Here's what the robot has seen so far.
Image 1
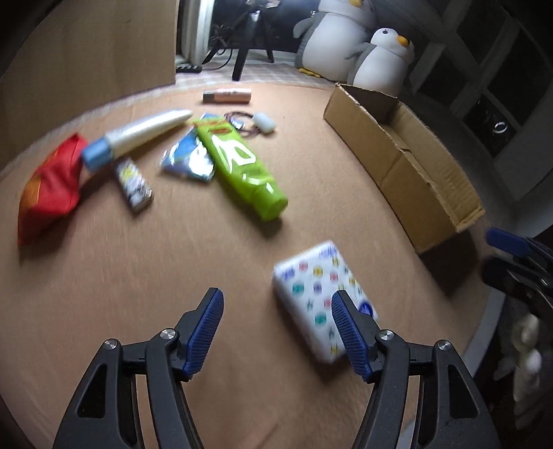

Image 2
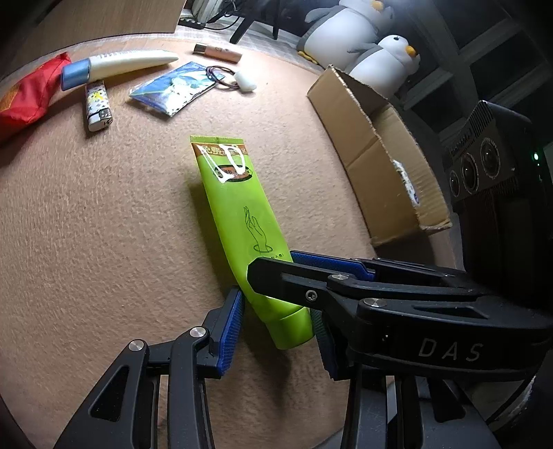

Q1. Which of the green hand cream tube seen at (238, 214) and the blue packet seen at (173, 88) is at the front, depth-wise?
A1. The green hand cream tube.

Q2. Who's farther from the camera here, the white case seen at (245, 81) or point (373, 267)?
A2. The white case seen at (245, 81).

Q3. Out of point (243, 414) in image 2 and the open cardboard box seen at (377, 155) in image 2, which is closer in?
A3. Point (243, 414) in image 2.

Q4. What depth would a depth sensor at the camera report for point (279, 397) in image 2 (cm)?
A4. About 12 cm.

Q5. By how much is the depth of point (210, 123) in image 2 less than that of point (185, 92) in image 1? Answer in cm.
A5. 10 cm.

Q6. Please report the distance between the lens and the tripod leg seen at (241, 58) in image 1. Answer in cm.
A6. About 29 cm.

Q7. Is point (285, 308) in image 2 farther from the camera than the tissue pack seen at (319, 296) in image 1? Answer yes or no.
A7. No.

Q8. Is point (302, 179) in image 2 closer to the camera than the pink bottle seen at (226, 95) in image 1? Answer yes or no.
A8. Yes.

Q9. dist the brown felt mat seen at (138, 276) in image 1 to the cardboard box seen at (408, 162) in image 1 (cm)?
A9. About 28 cm.

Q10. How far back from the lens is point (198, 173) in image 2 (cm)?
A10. About 15 cm.

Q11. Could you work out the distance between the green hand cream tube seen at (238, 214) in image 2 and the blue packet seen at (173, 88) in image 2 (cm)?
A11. About 16 cm.

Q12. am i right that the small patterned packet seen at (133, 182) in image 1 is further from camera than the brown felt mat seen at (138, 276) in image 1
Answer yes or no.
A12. Yes.

